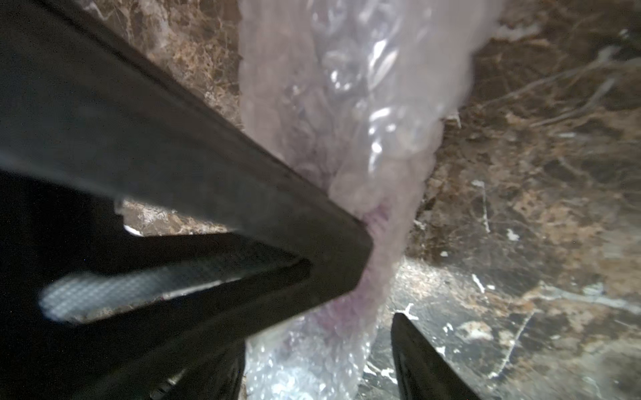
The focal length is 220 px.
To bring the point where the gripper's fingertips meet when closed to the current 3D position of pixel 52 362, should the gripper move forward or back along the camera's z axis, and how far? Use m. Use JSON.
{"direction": "back", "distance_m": 0.058}

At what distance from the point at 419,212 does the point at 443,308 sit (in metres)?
0.053

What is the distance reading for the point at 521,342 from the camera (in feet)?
0.372

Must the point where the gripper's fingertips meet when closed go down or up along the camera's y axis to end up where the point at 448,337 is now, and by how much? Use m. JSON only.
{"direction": "down", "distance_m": 0.022}

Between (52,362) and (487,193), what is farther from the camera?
(487,193)

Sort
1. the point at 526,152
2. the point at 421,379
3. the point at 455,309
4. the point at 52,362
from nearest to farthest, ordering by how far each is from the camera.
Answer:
1. the point at 52,362
2. the point at 421,379
3. the point at 526,152
4. the point at 455,309

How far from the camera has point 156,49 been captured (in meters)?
0.148

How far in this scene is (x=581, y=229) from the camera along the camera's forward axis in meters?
0.094

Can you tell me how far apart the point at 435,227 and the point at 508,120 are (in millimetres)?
53

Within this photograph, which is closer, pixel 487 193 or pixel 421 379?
pixel 421 379

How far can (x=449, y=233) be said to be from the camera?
0.113m

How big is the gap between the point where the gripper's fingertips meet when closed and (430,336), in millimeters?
77

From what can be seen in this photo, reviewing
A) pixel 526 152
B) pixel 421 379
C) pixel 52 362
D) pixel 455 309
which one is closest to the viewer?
pixel 52 362

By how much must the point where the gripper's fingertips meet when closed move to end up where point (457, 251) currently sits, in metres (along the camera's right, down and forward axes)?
(0.069, -0.026, 0.018)

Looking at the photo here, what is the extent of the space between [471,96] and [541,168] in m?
0.040

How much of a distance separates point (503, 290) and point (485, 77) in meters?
0.093

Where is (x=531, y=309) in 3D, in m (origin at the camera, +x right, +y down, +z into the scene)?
(0.103, 0.050, 0.108)

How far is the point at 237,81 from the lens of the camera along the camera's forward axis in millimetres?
133

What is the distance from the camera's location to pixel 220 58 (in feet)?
0.437

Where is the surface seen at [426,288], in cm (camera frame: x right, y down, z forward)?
(5.9, 4.6, 12.4)

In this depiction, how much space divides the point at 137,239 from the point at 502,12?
0.149 m

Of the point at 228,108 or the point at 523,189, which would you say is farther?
the point at 228,108

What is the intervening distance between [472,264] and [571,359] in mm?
61

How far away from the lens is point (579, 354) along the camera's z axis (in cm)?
10.6

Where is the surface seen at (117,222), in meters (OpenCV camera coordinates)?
(-0.055, 0.006, 0.061)

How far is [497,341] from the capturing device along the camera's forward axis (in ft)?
0.386

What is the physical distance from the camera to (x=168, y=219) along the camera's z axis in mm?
187
